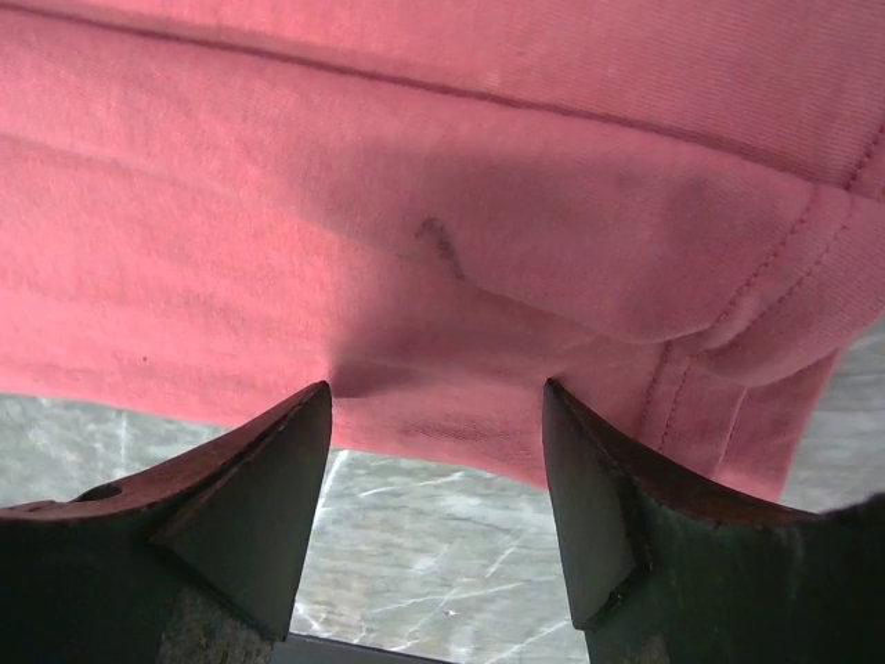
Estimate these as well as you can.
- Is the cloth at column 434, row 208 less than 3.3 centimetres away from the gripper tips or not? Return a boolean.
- false
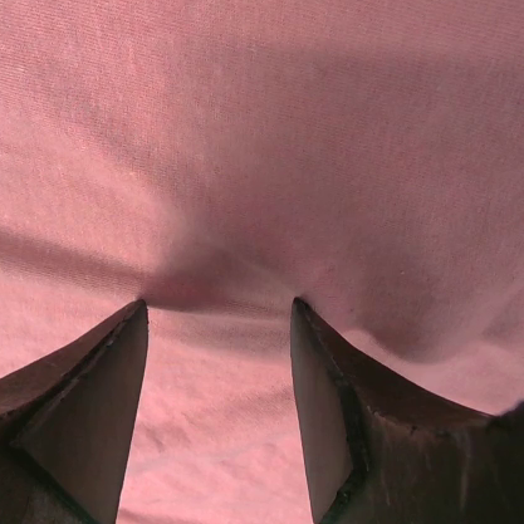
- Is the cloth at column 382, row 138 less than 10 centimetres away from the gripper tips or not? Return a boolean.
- true
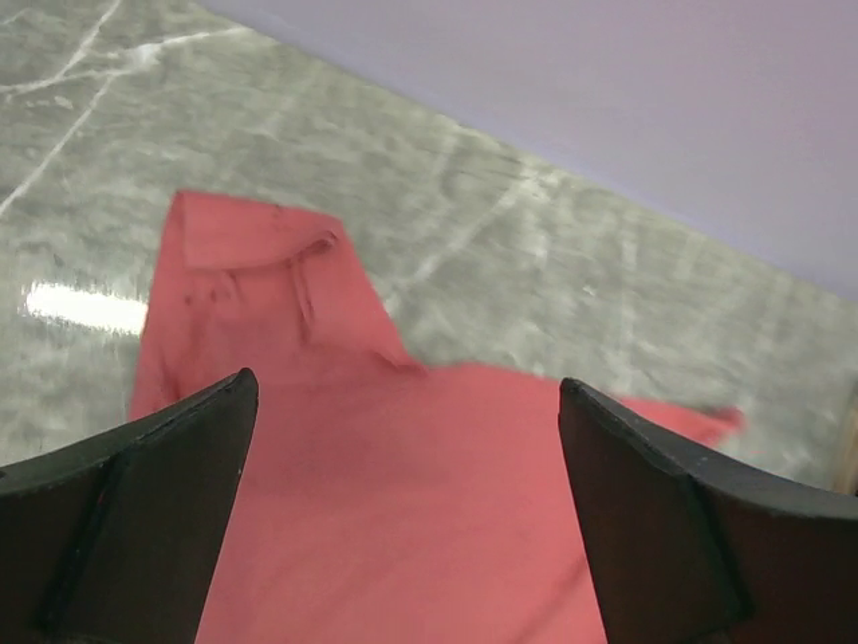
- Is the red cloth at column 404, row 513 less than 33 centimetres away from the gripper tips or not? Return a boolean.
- true
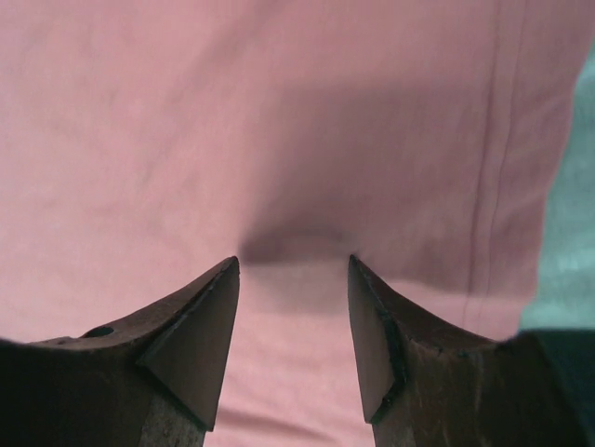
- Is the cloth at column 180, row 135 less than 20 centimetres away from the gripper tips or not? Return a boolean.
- true
